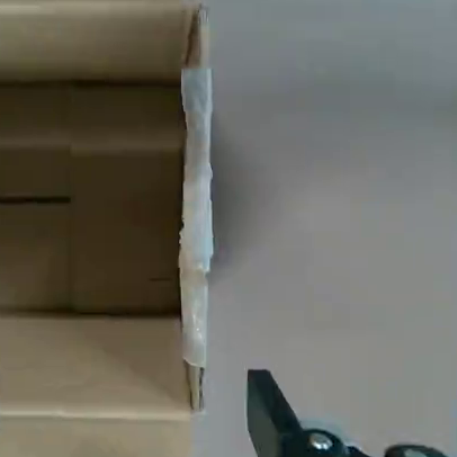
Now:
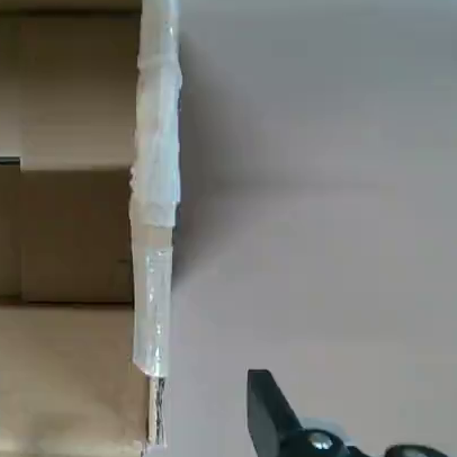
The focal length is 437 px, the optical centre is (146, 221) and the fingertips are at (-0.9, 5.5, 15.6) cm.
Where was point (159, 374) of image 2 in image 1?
[201, 365]
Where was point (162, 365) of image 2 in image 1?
[203, 358]
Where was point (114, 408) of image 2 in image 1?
[160, 386]
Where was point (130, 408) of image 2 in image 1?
[174, 385]
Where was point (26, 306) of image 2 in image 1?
[79, 316]
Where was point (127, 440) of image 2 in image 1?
[175, 409]
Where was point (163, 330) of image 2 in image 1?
[203, 335]
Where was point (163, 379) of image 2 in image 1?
[203, 368]
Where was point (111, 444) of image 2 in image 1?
[161, 412]
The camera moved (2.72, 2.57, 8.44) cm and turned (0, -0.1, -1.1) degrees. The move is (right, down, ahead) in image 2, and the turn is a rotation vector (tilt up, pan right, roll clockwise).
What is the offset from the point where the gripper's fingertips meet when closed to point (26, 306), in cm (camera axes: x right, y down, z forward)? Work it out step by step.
In image 1: (79, 316)
Lens distortion: small
With the camera's turn undone = (79, 316) rotated by (0, 0.1, 1.1) degrees = (78, 315)
Shift in x = 78 - 26 = 52 px
Pixels from centre = 78 - 146 = -68 px
Depth = (focal length · move right - pixels from centre · move ahead) / shift = (437 · 2.72 - (-68) · 8.44) / 52 = (1188.64 - (-573.92)) / 52 = 1762.56 / 52 = 33.9 cm
Right of the camera = (x - centre x) · depth / focal length = (26 - 146) · 33.9 / 437 = -9.3 cm
Down from the camera = (y - centre y) · depth / focal length = (306 - 221) · 33.9 / 437 = 6.6 cm
From the fingertips = (right, down, depth) - fingertips = (-9.3, 6.6, 33.9) - (-0.9, 5.5, 15.6) = (-8.4, 1.1, 18.3) cm
Between the fingers? no
